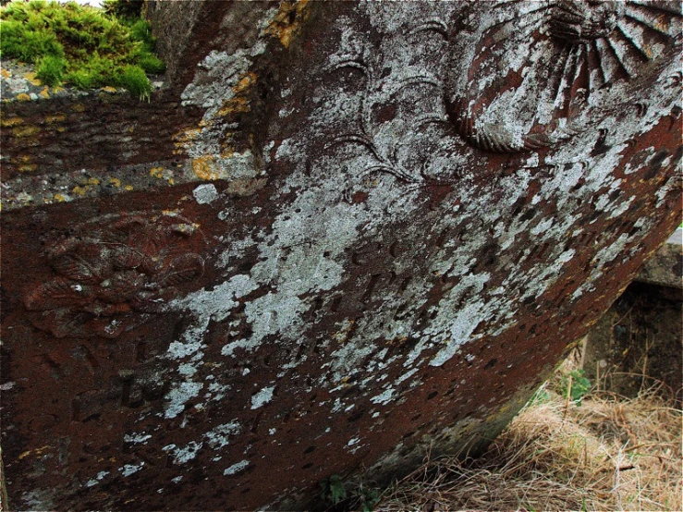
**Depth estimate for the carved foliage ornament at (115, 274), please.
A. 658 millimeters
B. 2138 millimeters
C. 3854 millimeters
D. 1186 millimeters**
A. 658 millimeters

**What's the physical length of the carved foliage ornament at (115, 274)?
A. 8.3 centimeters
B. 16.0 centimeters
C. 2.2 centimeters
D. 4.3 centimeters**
B. 16.0 centimeters

